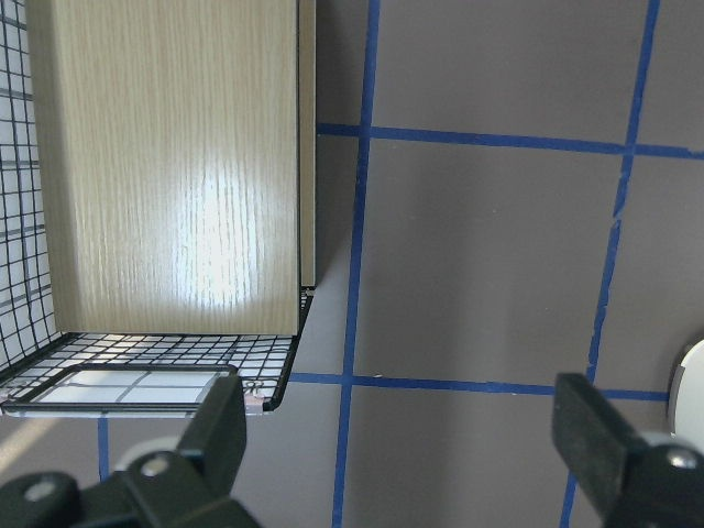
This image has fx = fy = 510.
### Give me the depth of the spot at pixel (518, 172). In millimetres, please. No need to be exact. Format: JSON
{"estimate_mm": 469}

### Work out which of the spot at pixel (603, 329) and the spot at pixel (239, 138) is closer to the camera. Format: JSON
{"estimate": "spot at pixel (239, 138)"}

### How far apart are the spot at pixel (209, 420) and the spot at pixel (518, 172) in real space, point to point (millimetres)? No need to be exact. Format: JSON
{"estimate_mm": 414}

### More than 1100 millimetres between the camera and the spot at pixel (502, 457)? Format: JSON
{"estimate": false}

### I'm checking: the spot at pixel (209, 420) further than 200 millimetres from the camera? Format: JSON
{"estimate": false}

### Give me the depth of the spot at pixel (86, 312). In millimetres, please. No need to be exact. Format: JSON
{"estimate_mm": 401}

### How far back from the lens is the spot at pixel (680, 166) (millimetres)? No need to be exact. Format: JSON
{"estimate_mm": 472}

